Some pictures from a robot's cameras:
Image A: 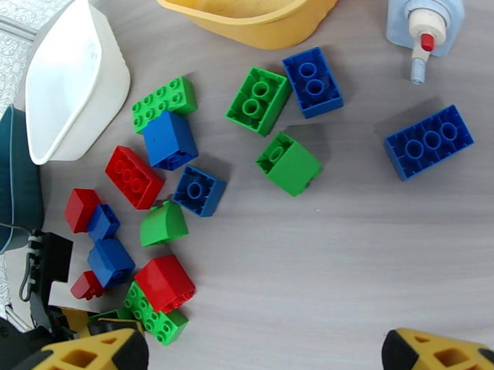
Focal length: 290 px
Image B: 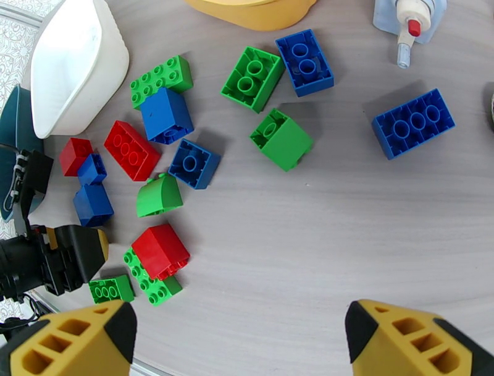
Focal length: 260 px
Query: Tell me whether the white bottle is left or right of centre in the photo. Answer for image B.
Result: right
